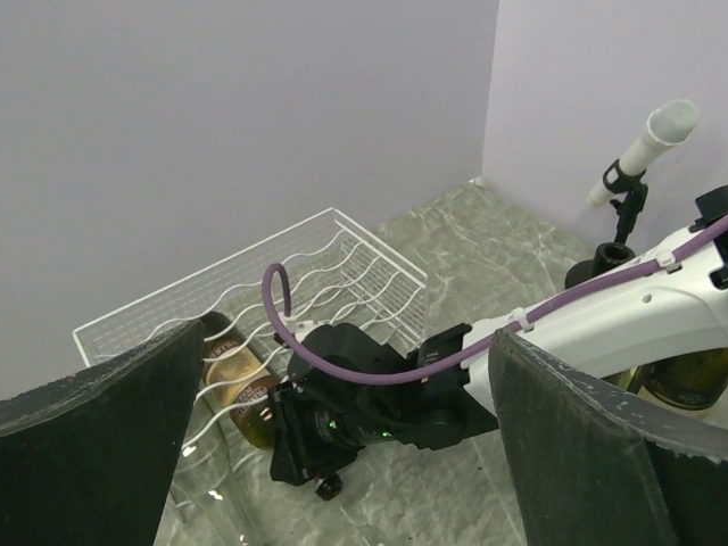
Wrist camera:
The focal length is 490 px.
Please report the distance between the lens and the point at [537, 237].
88.0 cm

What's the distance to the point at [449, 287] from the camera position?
79.5 cm

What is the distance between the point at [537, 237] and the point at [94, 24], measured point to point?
72.5 cm

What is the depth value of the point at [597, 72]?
75.1 cm

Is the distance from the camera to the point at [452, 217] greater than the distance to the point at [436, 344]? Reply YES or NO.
YES

